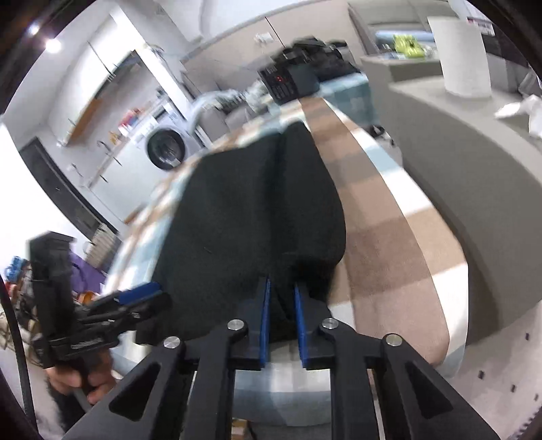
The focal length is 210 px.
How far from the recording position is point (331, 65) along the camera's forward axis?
3.477ft

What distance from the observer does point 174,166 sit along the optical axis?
2.057 m

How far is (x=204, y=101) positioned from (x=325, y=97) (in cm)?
120.7

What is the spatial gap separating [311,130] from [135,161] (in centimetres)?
260.4

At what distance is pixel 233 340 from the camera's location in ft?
0.233

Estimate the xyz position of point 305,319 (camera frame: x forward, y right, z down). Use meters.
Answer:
(0.085, 0.012, 0.039)

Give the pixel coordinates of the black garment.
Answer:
(257, 210)

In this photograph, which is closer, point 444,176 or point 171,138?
point 444,176

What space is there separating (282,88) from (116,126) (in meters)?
3.038

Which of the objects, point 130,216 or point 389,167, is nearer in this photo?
point 389,167

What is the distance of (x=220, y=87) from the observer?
2.097 meters

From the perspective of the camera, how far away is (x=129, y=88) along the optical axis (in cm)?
187.6

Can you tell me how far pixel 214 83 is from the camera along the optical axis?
191.0cm

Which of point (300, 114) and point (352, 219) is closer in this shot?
point (352, 219)

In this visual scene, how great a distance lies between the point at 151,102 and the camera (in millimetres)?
1704

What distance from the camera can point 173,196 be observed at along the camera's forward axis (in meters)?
0.546

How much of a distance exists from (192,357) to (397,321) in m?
0.136

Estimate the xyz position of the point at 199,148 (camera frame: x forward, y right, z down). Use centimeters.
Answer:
(201.2, -86.2, -90.3)
